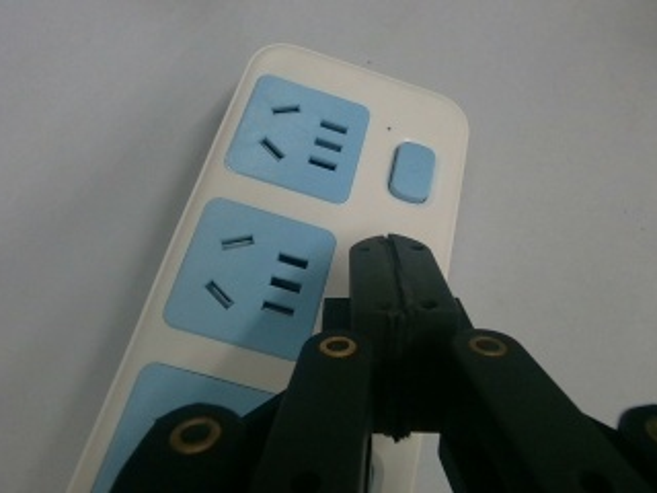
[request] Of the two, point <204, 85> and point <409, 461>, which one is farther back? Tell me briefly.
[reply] Probably point <204, 85>.
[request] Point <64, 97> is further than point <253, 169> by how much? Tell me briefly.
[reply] 32 millimeters behind.
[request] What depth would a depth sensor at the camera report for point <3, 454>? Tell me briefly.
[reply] Maybe 114 millimeters.
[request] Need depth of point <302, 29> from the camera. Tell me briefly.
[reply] Depth: 177 millimeters.
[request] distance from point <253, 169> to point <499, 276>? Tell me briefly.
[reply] They're about 91 millimeters apart.
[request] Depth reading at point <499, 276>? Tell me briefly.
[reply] 151 millimeters from the camera.
